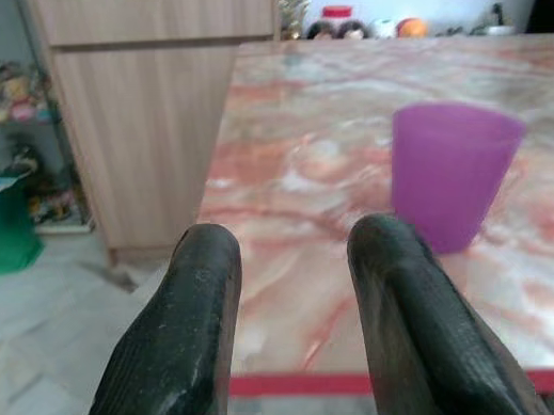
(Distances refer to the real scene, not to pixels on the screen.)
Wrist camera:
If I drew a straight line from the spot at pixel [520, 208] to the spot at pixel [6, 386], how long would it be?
About 120.4 cm.
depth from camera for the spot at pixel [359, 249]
About 9.8 cm.
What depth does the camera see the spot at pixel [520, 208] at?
About 32.6 cm.
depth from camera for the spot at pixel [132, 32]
About 103.8 cm.
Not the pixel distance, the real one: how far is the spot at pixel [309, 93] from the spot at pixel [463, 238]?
About 38.4 cm.
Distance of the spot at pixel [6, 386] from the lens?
About 104.4 cm.
